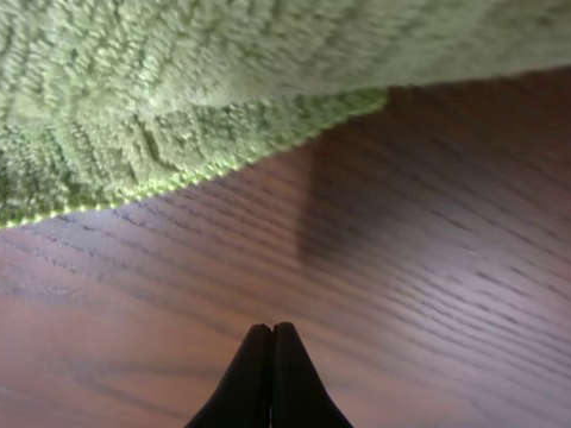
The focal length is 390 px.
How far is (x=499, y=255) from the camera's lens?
114 millimetres

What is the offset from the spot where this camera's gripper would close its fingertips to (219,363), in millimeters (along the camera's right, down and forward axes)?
(-20, 21, 47)

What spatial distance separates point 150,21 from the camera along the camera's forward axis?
67 mm

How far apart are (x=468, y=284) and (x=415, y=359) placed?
4.2cm

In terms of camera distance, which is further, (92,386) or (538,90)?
(92,386)

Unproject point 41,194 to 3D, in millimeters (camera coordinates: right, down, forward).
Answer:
(-57, -5, 86)

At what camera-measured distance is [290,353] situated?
0.247 feet

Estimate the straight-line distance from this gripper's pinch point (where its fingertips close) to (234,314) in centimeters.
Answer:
3.3

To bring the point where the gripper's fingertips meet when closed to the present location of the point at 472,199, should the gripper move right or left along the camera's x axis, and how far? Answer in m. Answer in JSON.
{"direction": "right", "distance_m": 0.052}

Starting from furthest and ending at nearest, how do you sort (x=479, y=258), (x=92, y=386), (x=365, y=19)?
(x=92, y=386) → (x=479, y=258) → (x=365, y=19)

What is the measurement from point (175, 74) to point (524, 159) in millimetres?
82

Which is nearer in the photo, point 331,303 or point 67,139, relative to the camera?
point 67,139

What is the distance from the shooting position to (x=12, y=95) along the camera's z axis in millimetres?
74

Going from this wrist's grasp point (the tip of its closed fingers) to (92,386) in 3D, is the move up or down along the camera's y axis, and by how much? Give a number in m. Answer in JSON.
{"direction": "down", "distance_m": 0.034}

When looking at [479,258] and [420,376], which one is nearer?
[479,258]

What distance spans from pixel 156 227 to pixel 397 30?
0.07 metres

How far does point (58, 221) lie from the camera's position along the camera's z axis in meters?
0.10

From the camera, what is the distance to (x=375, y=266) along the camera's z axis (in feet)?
0.38

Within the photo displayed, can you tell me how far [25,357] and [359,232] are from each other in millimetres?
127

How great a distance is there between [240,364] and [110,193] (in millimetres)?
49

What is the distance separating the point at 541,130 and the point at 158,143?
8.6 cm

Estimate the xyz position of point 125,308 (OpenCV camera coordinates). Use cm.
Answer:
(-5.1, 3.0, 12.1)

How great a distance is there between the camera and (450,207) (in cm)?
10.2

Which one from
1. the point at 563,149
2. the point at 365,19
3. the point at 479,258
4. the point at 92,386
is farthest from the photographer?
the point at 92,386

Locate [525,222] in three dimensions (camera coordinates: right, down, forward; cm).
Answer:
(6.5, 0.2, 10.7)

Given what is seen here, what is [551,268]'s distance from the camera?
11.8cm

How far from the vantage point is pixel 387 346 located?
5.51 inches
